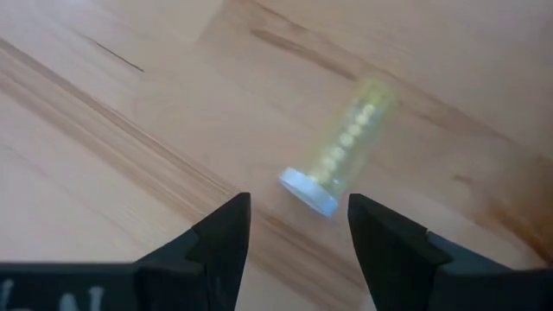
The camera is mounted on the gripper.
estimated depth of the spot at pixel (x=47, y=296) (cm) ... 3.5
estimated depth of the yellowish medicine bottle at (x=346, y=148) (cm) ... 14.1
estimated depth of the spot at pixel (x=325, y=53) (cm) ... 15.0
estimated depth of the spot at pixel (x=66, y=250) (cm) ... 13.8
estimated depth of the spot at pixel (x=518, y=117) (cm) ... 14.1
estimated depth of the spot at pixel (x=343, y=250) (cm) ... 13.3
